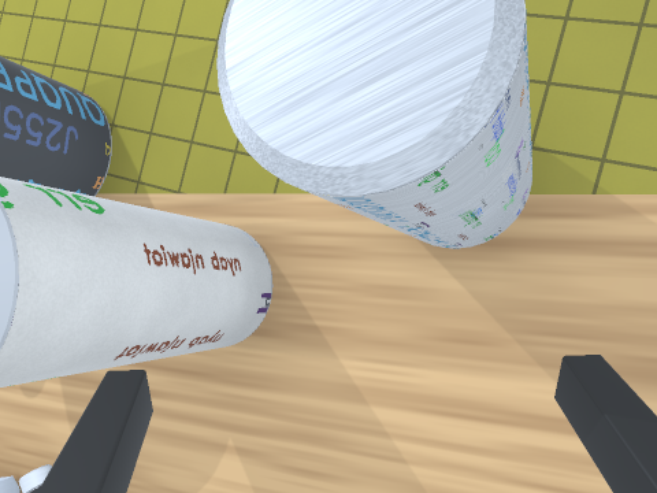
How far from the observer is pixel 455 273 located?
0.703 ft

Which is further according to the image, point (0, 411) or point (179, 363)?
point (0, 411)

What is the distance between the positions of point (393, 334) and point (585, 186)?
0.087 metres

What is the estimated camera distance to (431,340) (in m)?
0.215

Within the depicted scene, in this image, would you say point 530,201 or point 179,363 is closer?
point 530,201

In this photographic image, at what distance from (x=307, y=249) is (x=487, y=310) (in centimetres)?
7.5

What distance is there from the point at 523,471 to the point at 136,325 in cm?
14.2

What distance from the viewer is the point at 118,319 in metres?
0.149

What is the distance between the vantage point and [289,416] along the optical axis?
233 mm

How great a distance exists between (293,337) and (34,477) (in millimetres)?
144

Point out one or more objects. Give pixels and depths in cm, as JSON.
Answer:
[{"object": "can", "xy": [388, 107], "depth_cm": 8.8}]

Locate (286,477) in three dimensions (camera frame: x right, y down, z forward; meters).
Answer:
(-0.017, 0.094, 0.231)

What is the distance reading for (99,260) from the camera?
141 mm

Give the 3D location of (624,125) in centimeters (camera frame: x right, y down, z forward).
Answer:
(10.2, -4.2, 19.9)

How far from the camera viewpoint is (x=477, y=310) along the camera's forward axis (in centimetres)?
21.1

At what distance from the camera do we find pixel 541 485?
0.199 meters

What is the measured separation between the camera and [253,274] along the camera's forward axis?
22.0cm
